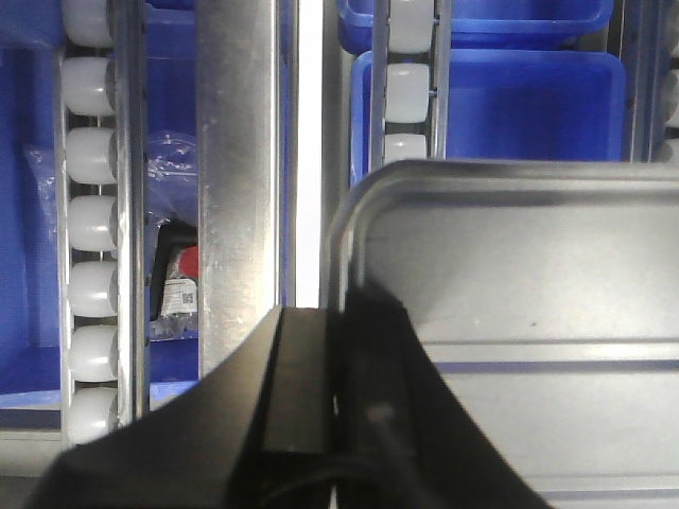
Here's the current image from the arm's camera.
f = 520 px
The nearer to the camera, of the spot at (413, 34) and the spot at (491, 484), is the spot at (491, 484).
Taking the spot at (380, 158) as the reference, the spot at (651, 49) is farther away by 5.0 cm.
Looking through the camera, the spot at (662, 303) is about 13.0 cm away.
